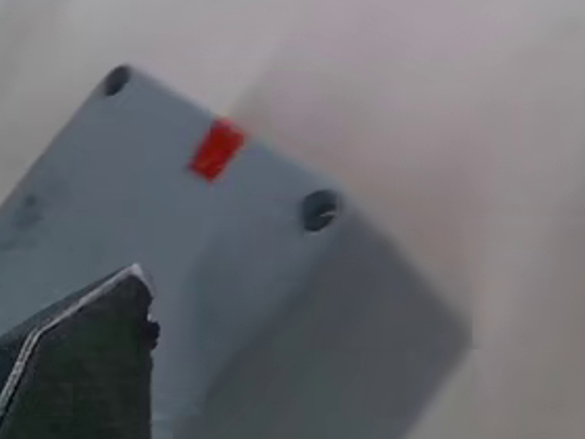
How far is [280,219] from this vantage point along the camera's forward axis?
4.65 inches

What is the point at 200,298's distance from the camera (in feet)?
0.390

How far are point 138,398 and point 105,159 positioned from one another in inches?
2.12

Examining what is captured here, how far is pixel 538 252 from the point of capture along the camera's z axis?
0.476 feet

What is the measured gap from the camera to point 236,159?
13.2 centimetres

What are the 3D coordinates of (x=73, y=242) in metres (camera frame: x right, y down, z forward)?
(-0.034, 0.003, 0.130)

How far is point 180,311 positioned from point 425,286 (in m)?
0.039

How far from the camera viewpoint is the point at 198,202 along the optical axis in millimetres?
128

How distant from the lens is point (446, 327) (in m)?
0.138

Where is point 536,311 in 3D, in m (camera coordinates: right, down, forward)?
(0.043, 0.016, 0.141)

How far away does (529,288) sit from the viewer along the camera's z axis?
5.62 inches

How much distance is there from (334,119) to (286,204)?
0.205 ft

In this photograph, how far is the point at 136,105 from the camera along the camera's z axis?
0.479ft

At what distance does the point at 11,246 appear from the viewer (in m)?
0.139

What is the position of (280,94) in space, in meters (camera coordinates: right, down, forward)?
(-0.003, -0.029, 0.188)
